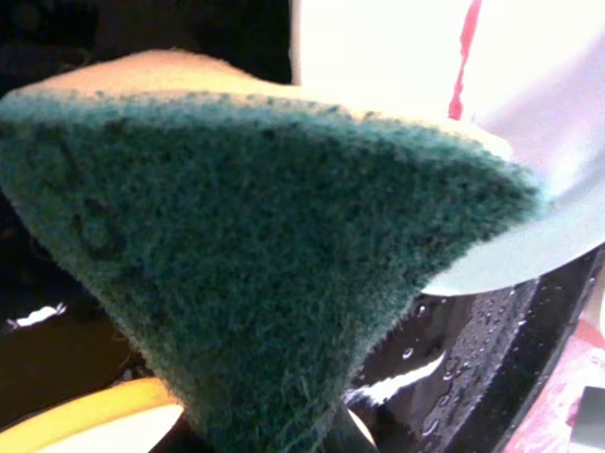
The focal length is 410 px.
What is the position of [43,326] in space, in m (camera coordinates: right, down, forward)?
(-0.058, 0.022, 0.086)

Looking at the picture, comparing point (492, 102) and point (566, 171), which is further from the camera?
point (566, 171)

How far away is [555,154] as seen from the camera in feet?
0.537

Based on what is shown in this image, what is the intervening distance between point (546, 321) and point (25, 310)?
0.224m

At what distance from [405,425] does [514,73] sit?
158 millimetres

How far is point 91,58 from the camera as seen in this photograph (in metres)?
0.072

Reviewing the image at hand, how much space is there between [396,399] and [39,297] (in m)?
0.155

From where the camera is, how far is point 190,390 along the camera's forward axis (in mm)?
65

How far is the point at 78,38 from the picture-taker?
70mm

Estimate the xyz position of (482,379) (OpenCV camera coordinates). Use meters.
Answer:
(0.094, 0.081, 0.223)

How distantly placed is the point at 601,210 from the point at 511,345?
87 mm

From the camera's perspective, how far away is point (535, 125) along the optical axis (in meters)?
0.151

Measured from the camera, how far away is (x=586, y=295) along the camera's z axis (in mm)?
209

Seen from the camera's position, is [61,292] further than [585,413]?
No

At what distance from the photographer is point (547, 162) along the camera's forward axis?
6.44 inches

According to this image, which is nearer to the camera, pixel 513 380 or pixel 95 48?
pixel 95 48

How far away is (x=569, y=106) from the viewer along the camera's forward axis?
156 mm
